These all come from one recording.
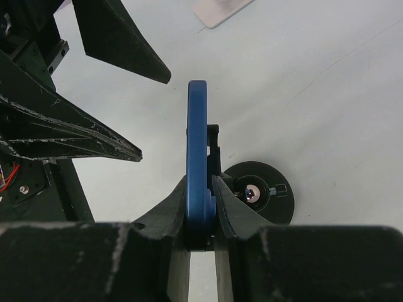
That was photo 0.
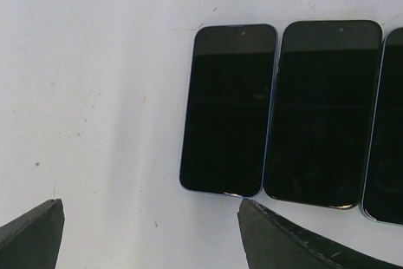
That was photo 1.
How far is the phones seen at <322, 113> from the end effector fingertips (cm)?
18.6 centimeters
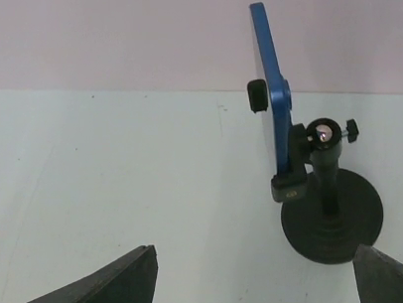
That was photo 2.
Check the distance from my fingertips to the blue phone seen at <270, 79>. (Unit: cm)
8.9 centimeters
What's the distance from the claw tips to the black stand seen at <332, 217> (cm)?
28.3 centimeters
